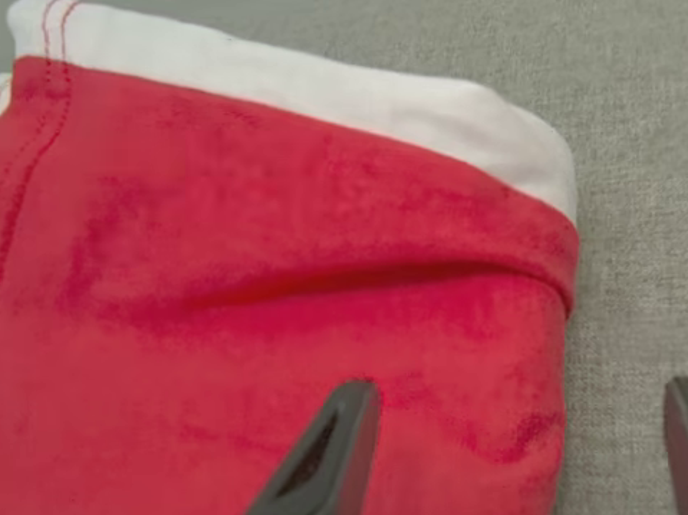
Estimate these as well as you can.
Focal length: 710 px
- red cloth position in the image: 163,337
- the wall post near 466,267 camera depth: Not found.
